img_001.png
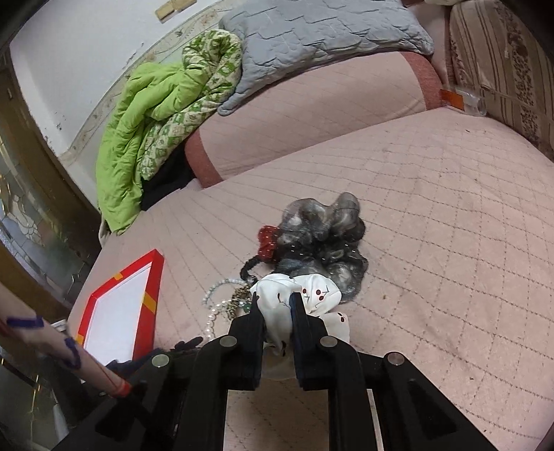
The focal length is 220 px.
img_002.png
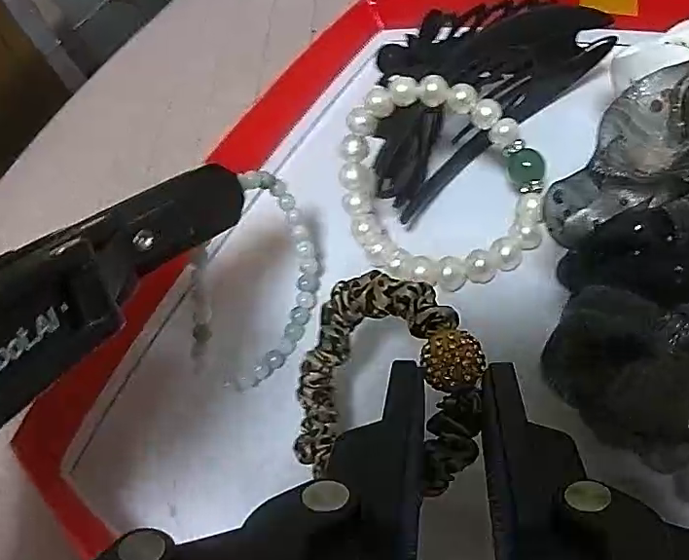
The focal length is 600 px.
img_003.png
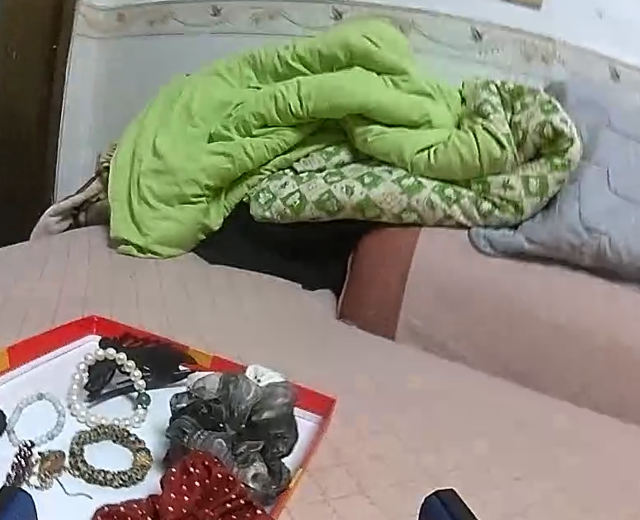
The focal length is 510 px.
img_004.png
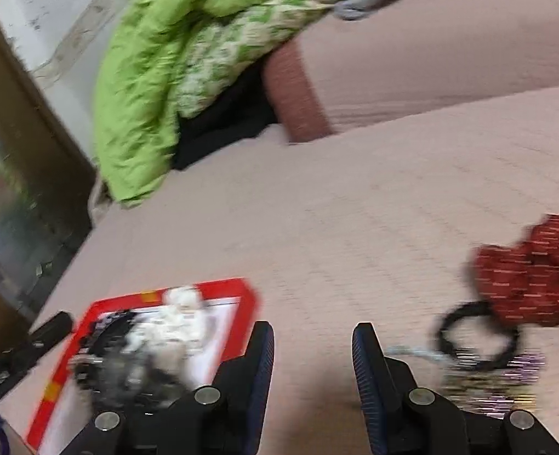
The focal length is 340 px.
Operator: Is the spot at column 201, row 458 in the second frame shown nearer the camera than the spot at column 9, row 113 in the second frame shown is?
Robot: yes
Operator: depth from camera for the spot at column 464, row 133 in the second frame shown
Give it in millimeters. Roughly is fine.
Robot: 194
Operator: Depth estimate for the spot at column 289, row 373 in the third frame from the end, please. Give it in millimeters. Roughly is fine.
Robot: 189
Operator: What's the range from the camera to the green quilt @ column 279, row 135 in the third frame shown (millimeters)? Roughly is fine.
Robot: 877
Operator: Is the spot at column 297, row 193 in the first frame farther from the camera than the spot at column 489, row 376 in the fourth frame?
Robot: yes
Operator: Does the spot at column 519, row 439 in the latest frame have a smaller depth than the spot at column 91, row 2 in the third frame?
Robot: yes
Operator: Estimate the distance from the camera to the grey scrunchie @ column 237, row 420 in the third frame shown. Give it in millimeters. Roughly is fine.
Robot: 326
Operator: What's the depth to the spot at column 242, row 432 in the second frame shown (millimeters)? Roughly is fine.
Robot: 184
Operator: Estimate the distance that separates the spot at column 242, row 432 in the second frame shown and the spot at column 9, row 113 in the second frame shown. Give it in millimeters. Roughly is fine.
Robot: 823
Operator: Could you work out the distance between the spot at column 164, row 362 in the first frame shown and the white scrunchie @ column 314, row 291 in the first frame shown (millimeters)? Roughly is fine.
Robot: 104
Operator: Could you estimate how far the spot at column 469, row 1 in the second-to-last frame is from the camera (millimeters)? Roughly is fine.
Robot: 953
